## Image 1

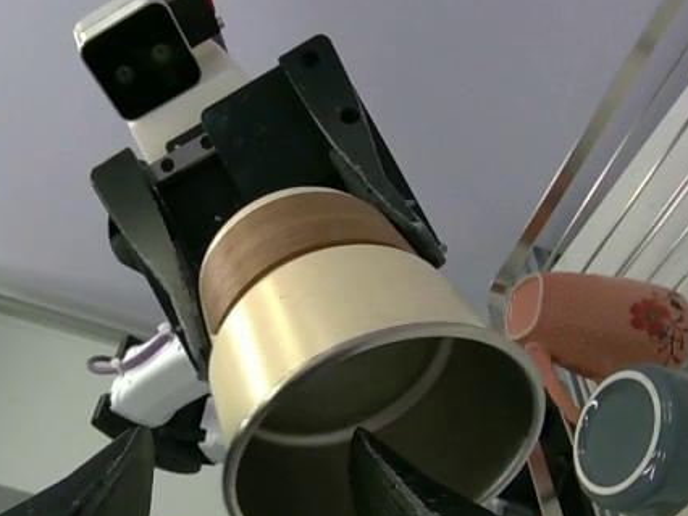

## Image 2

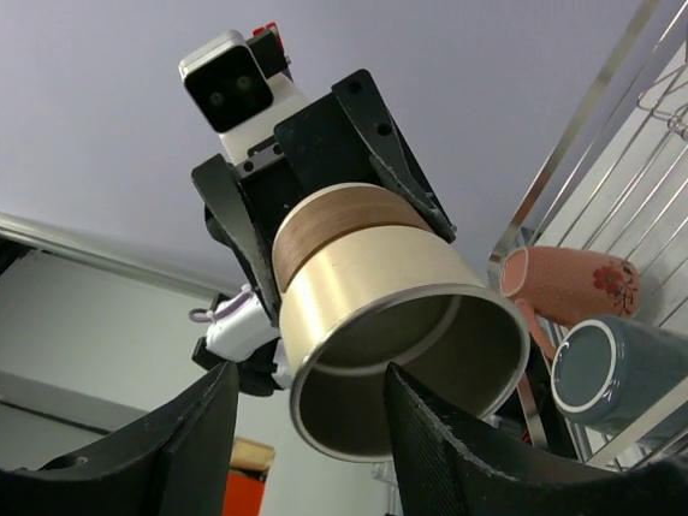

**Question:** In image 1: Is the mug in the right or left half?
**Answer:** right

